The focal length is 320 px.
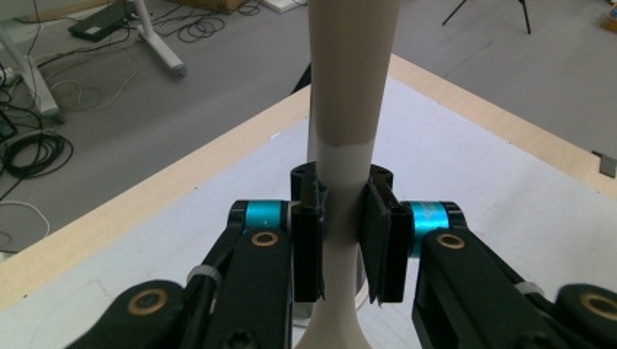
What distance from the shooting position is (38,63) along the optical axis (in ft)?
5.389

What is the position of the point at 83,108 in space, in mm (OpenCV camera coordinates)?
(-1039, -306, 1447)

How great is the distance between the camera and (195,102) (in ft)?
4.933

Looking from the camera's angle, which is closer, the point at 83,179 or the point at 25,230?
the point at 25,230

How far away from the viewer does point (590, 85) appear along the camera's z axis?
172.4cm

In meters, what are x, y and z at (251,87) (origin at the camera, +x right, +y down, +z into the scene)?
(-0.290, -0.435, 1.587)

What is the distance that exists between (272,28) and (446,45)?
107.3 centimetres

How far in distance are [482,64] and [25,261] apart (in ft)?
6.882

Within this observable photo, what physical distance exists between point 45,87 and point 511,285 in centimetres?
185.1

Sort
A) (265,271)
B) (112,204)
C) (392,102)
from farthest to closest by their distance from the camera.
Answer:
(392,102), (112,204), (265,271)

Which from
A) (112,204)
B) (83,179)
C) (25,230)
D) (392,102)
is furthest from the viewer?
(83,179)

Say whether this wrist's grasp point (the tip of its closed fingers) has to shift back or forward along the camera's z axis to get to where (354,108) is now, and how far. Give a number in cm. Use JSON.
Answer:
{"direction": "back", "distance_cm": 3.6}

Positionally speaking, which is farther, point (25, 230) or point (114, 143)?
point (114, 143)

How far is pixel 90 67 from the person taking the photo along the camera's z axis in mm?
1638

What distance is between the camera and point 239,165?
437 millimetres

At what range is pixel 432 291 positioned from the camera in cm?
7.0

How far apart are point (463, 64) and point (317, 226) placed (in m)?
2.045

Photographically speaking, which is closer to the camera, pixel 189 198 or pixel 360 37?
pixel 360 37

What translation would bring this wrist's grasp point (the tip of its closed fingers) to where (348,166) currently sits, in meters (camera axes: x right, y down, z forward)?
(0.001, -0.010, -0.027)

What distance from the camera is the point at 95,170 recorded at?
4.056 ft

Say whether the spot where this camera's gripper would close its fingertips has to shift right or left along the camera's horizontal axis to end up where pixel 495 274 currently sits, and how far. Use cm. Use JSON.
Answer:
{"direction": "right", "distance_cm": 2.6}

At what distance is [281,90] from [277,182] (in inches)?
48.79

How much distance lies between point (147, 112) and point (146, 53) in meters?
0.510

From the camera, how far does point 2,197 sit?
114.4cm

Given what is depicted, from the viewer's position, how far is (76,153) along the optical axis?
1.284 metres

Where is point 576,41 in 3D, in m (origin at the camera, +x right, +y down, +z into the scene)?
(1.730, -0.859, 2.024)

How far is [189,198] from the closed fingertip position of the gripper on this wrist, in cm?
33.1
